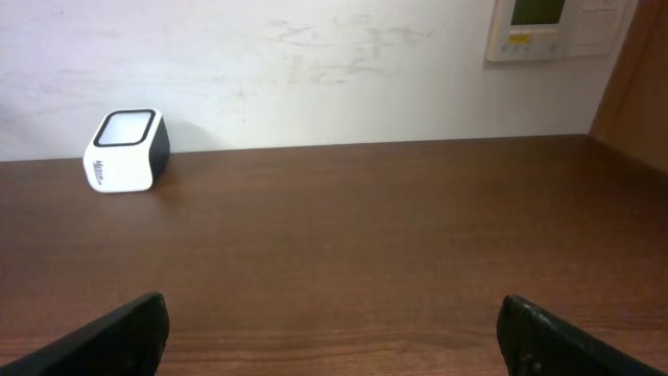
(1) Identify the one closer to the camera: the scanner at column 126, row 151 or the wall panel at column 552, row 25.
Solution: The scanner.
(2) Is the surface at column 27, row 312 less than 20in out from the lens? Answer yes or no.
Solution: Yes.
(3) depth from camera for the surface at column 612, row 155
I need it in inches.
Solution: 23.0in.
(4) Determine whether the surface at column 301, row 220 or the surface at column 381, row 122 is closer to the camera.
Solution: The surface at column 301, row 220.
